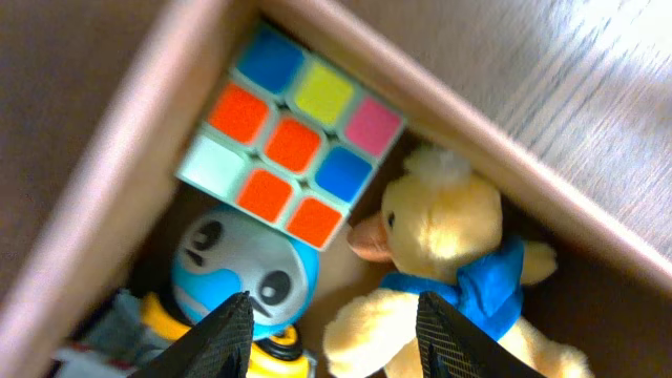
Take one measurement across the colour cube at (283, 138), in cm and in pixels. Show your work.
Actual span ≈ 5.6 cm
Edge pixels: (216, 96), (364, 189)
Span in pixels = √((364 − 216)² + (189 − 96)²) = 175 px
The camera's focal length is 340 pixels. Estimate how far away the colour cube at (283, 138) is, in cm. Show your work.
Depth = focal length × actual span / span in pixels = 340 × 5.6 / 175 = 10.9 cm
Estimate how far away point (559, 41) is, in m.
0.168
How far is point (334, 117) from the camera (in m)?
0.111
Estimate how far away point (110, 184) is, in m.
0.075
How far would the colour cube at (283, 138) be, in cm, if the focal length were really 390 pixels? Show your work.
Depth = focal length × actual span / span in pixels = 390 × 5.6 / 175 = 12.5 cm
